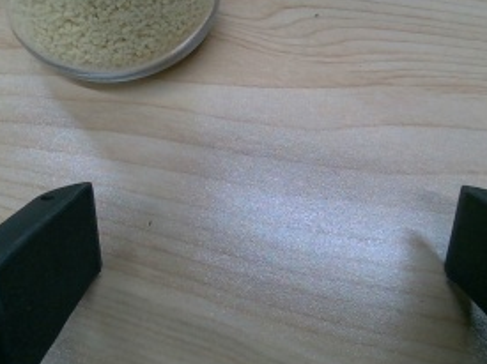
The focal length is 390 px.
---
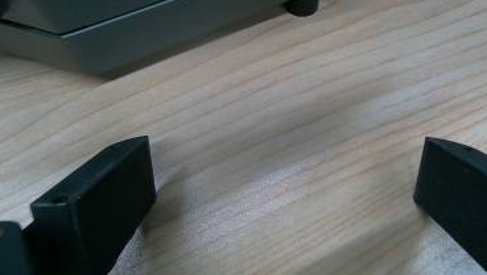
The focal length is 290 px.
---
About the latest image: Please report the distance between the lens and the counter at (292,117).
Close to 11.3 centimetres.
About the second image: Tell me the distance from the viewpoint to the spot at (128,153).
It's 7.3 centimetres away.
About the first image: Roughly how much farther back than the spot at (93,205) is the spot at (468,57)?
The spot at (468,57) is 4.4 centimetres farther back.
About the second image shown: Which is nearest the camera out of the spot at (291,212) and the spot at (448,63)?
I'd say the spot at (291,212).
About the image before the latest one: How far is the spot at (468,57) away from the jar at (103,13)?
Approximately 10.2 centimetres.
